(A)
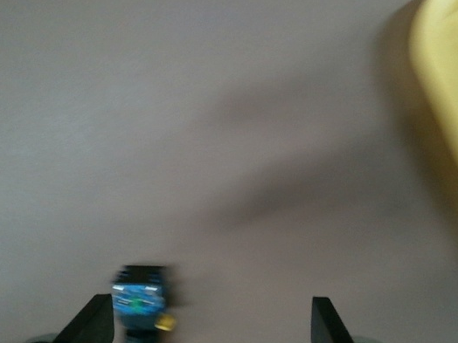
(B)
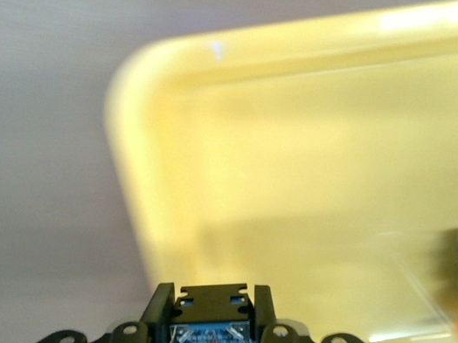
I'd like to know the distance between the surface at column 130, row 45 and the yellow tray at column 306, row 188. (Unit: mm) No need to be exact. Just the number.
123

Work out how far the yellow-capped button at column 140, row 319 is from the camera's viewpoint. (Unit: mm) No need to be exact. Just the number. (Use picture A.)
253

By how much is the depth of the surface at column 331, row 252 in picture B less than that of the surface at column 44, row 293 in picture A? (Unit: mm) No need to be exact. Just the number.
61

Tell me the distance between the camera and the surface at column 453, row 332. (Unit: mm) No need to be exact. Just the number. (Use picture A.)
273

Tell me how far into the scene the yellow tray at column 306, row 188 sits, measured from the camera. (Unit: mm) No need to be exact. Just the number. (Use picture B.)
198

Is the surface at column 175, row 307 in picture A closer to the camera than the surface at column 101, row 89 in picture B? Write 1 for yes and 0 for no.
0

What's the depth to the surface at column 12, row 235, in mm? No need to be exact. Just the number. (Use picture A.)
262

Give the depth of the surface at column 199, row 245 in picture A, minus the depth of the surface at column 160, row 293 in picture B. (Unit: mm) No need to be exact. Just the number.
116

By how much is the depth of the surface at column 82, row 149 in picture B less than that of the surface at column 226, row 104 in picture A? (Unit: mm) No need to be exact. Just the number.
49

